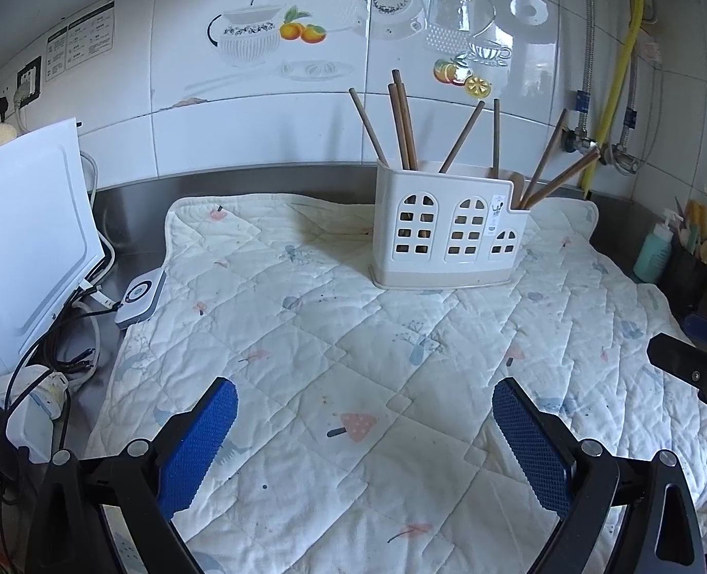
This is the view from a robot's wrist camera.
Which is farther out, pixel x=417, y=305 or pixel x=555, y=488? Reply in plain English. Measured from the camera, the farther of pixel x=417, y=305 and pixel x=555, y=488 is pixel x=417, y=305.
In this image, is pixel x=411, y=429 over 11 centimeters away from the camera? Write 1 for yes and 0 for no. 1
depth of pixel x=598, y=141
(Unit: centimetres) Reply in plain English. From the viewpoint of this photo, pixel x=598, y=141 is 43.3 centimeters away.
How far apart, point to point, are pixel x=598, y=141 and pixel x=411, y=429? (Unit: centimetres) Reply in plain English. The 3D distance between pixel x=598, y=141 and pixel x=411, y=429 comes to 62.3 centimeters.
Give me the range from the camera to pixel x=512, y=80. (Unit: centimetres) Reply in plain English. The picture puts pixel x=512, y=80 at a depth of 39.0 centimeters.
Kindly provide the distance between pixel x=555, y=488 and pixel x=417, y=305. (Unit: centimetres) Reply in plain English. The real-world distance between pixel x=555, y=488 and pixel x=417, y=305 is approximately 29.5 centimeters.
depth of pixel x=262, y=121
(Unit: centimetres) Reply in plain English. The distance from the camera to pixel x=262, y=121 comes out to 40.6 centimeters.
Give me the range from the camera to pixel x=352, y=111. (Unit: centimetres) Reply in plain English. Measured from the camera, pixel x=352, y=111 is 41.4 centimeters away.
